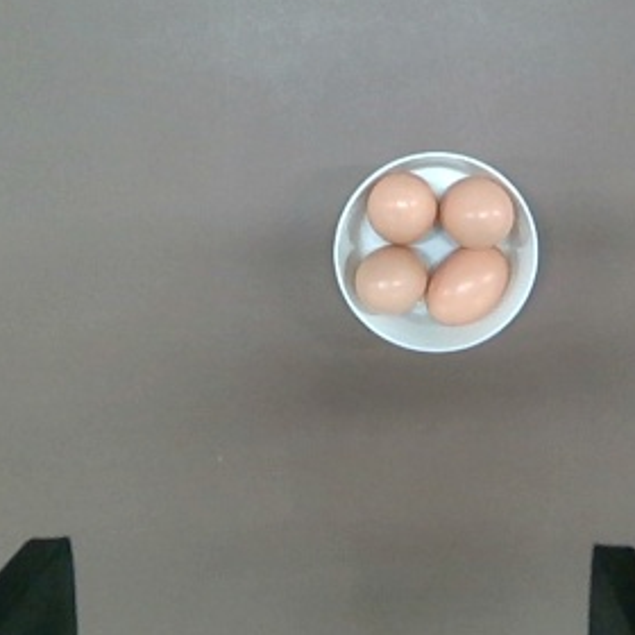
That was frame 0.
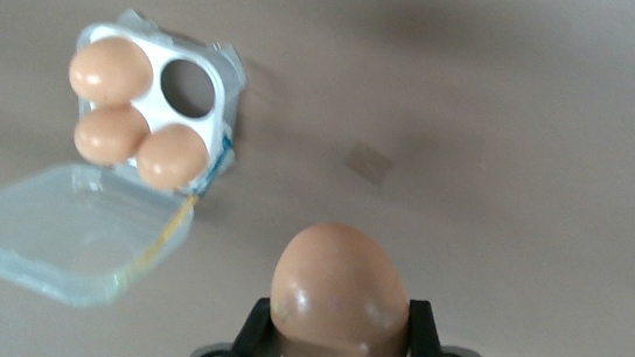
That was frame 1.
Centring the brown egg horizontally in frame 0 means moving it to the left.
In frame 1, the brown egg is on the left.
